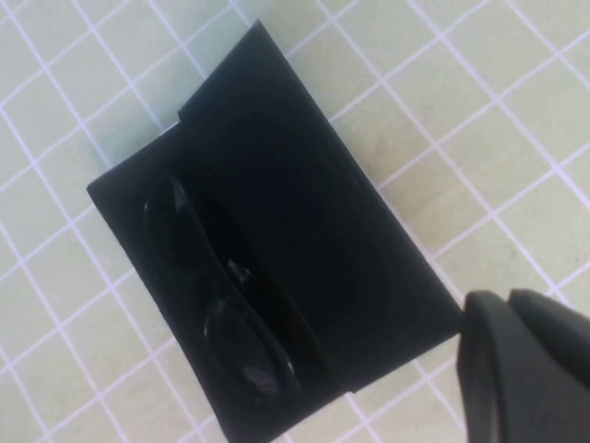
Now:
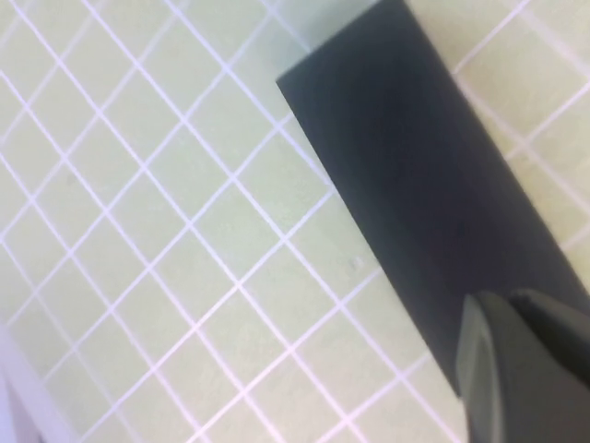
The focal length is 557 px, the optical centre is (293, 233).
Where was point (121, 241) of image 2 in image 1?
out of view
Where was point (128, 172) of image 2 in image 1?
out of view
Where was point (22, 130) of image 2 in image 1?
out of view
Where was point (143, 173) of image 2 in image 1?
out of view
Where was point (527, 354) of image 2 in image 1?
on the gripper
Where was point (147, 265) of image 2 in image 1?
out of view
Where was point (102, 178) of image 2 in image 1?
out of view
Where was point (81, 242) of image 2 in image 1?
out of view
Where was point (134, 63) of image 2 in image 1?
out of view
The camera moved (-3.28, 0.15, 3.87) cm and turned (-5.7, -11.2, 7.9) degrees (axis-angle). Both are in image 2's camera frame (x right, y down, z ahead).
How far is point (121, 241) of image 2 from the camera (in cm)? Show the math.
Match in image 1: out of view, so can't triangulate
Depth ≈ 36.0 cm
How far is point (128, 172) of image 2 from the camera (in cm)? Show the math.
Match in image 1: out of view, so can't triangulate
Depth ≈ 35.7 cm
